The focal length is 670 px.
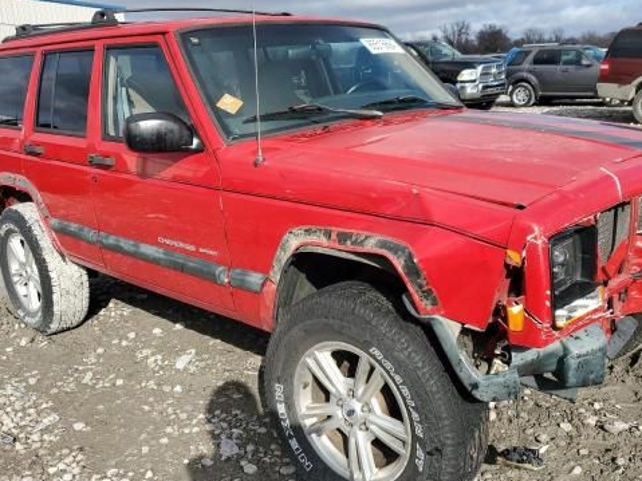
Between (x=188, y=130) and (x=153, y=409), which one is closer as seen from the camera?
(x=188, y=130)

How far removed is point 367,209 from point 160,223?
146 cm

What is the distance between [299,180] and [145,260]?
1362 millimetres

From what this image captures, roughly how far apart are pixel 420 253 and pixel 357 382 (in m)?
0.68

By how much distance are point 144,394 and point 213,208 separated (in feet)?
4.88

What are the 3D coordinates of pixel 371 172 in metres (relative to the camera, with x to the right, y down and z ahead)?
(0.20, -0.27, 2.62)

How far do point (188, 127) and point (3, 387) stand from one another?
2.26m

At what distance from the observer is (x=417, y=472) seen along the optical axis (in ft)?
8.34

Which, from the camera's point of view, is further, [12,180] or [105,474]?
[12,180]

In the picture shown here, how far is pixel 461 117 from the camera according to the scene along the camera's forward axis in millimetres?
3608

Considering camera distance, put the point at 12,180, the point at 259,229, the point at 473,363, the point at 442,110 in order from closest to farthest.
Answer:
1. the point at 473,363
2. the point at 259,229
3. the point at 442,110
4. the point at 12,180

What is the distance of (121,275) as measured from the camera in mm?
4090

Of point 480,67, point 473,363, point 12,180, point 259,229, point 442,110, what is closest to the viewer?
point 473,363

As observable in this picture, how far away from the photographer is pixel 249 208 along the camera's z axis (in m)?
3.01

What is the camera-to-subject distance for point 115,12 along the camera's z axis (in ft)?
14.2

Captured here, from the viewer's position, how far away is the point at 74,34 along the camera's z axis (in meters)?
4.19

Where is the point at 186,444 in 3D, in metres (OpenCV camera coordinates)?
(-0.69, 1.05, 3.49)

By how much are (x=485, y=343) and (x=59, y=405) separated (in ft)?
8.83

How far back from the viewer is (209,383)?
408 centimetres

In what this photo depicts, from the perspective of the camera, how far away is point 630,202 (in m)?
2.58

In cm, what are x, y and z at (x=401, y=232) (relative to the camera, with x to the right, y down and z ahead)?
(29, -3, 241)

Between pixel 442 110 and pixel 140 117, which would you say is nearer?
pixel 140 117

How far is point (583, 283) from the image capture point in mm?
2377
